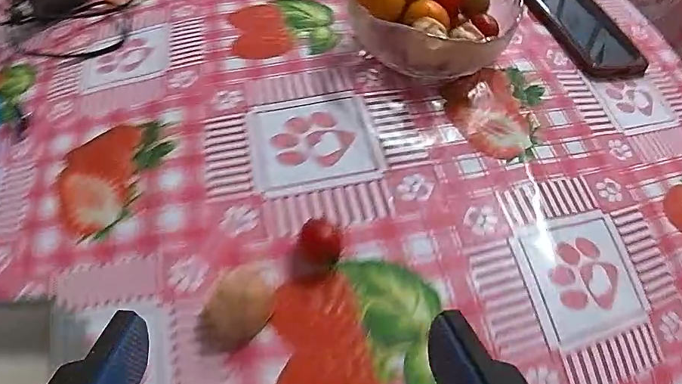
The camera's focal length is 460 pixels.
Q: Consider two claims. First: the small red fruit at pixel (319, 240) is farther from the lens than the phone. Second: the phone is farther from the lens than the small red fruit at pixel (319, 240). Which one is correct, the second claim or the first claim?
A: the second claim
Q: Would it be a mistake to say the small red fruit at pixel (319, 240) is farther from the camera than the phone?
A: yes
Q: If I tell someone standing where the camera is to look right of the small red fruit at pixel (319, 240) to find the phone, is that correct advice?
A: yes
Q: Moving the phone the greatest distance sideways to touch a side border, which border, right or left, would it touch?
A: left
